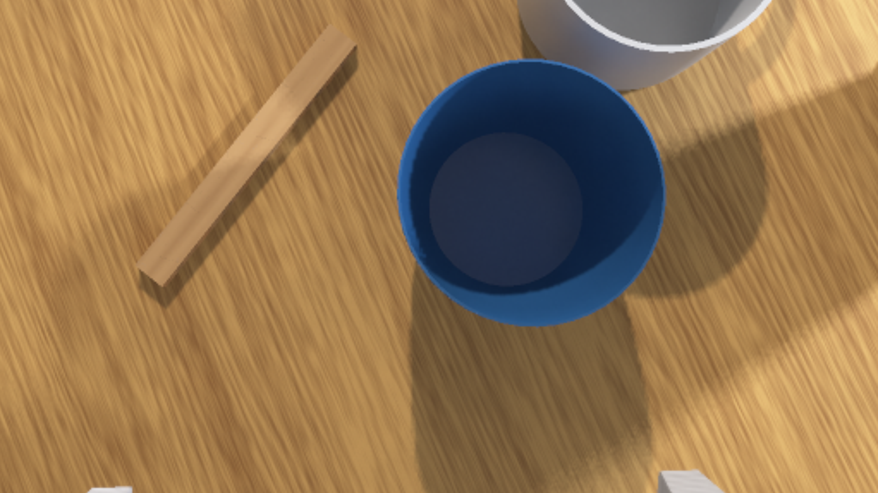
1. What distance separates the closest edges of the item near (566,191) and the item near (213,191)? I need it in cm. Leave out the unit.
5.6
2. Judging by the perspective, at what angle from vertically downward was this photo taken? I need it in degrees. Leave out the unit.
4
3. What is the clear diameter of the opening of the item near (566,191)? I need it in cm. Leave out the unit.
9.5
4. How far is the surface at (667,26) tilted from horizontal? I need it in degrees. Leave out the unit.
0
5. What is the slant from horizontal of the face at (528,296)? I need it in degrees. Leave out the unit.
72
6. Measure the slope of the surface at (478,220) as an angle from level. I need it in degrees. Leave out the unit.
0
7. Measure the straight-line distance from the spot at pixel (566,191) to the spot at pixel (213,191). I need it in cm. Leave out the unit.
15.3
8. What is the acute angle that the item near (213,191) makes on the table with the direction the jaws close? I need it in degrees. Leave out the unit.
51
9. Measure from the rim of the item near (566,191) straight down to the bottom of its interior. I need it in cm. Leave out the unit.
8.3
